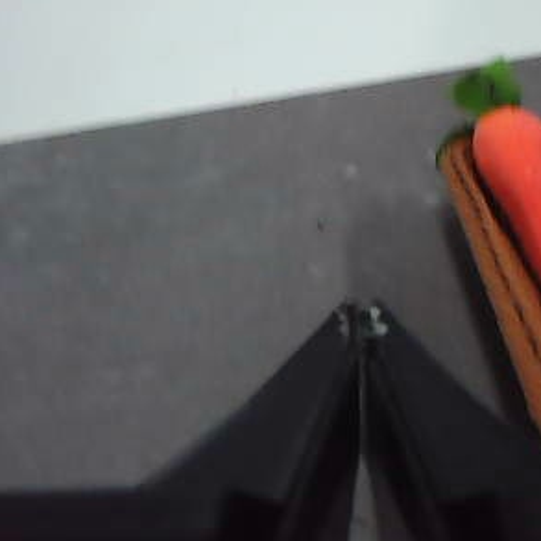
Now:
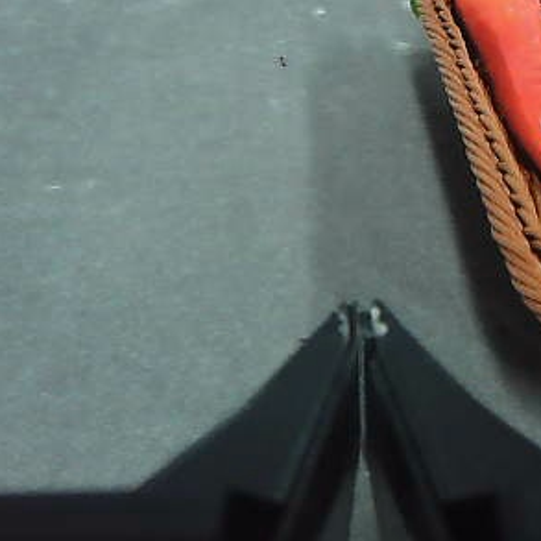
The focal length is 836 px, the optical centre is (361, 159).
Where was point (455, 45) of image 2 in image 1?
[479, 209]
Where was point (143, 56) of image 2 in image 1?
[188, 232]
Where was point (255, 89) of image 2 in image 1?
[296, 257]
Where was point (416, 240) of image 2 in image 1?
hidden
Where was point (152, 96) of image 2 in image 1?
[199, 274]
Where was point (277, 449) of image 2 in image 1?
on the gripper
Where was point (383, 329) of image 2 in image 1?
on the gripper
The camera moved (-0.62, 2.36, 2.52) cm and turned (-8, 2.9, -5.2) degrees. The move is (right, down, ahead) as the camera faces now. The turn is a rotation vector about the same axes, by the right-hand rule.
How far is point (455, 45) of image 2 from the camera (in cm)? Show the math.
Match in image 1: (479, 209)
Lens distortion: small
Without the rotation = (479, 209) rotated by (8, -2.9, 5.2) degrees = (436, 101)
Disparity in y = 101 - 45 = 56 px
Pixels from centre = 101 - 159 = -58 px
Depth = (focal length · move down - pixels from centre · move ahead) / disparity = (836 · 2.36 - (-58) · 2.52) / 56 = (1972.96 - (-146.16)) / 56 = 2119.12 / 56 = 37.8 cm
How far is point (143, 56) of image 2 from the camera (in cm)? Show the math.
Match in image 1: (188, 232)
Lens distortion: small
Without the rotation = (188, 232) rotated by (8, -2.9, 5.2) degrees = (143, 97)
Disparity in y = 97 - 56 = 41 px
Pixels from centre = 97 - 159 = -62 px
Depth = (focal length · move down - pixels from centre · move ahead) / disparity = (836 · 2.36 - (-62) · 2.52) / 41 = (1972.96 - (-156.24)) / 41 = 2129.2 / 41 = 51.9 cm
